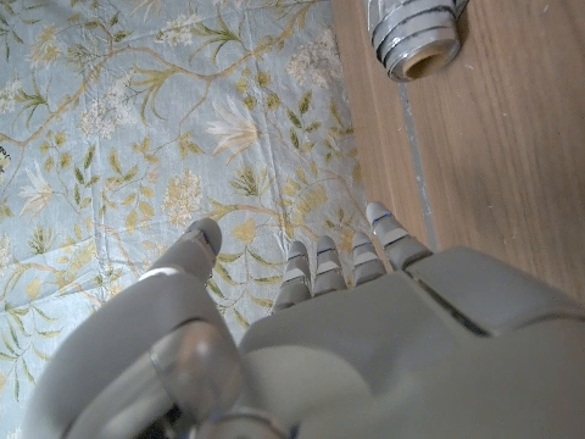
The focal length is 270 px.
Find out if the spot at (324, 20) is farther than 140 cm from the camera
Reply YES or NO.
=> NO
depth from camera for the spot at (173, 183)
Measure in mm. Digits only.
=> 507
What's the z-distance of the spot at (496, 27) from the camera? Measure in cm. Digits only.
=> 15.0
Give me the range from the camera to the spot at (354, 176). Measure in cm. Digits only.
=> 53.1
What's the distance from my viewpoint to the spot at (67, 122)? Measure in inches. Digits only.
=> 22.3
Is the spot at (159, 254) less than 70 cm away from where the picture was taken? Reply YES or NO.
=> YES
